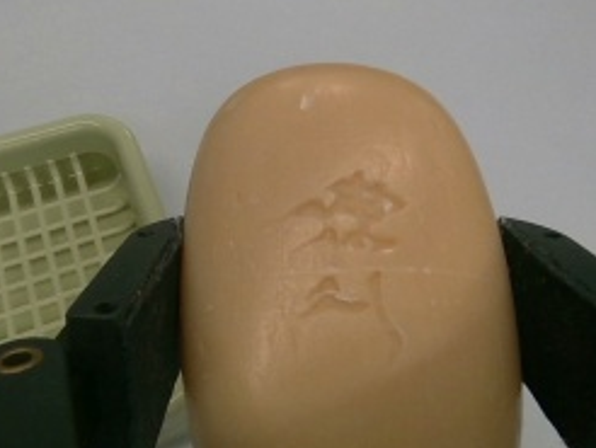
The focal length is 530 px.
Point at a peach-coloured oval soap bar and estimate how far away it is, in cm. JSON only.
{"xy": [352, 374], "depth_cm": 7.1}
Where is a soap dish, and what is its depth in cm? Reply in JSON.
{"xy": [23, 204], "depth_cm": 20.3}
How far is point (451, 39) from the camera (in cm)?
28.9
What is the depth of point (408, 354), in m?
0.07
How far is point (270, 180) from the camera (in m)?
0.08
